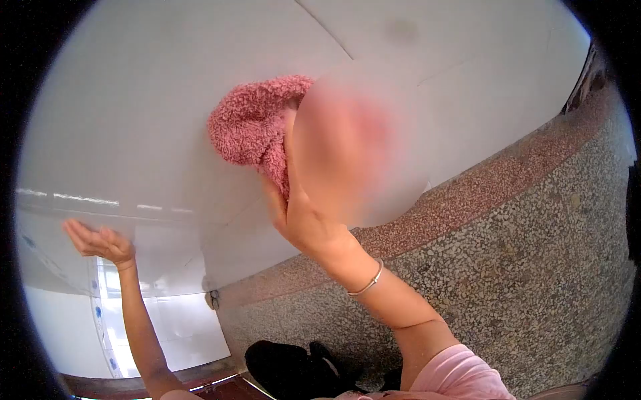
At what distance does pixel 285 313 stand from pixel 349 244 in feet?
2.52

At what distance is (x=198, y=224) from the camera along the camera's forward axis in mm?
1233

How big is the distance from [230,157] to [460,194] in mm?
588

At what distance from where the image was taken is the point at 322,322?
0.73 metres

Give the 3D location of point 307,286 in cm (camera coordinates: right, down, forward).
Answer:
(-8.6, 29.5, 78.0)

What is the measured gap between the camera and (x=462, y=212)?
1.650 ft

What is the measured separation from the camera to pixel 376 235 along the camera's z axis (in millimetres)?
647

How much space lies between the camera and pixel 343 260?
0.22 m

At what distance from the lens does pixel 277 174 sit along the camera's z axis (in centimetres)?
15.9

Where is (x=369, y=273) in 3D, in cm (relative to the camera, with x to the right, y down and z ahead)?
(4.8, 7.3, 23.6)

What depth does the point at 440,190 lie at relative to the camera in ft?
1.78

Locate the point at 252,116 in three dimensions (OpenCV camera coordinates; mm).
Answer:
(-52, -65, 123)

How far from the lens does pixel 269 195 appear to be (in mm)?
179

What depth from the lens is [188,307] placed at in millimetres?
1152

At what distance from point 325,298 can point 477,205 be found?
61.0 cm
